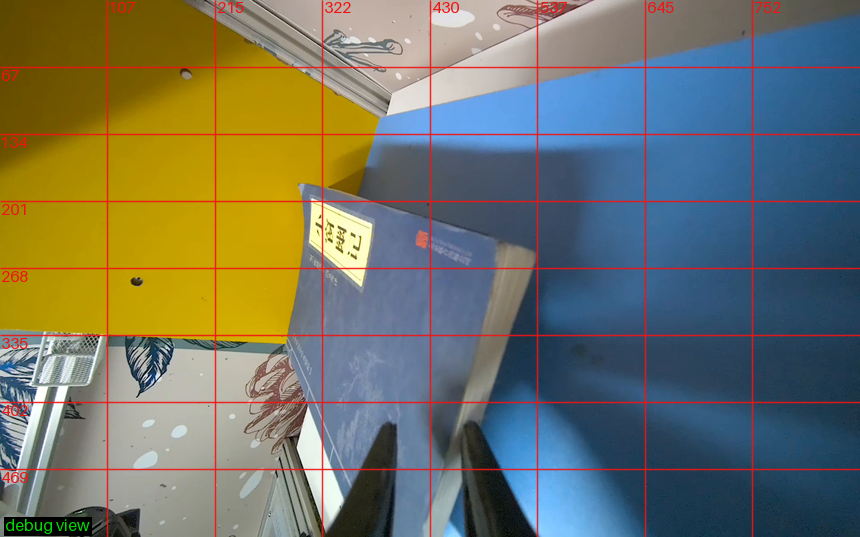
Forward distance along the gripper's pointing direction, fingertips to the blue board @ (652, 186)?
0.030 m
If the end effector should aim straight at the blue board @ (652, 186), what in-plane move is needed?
Right by 0.070 m, up by 0.066 m
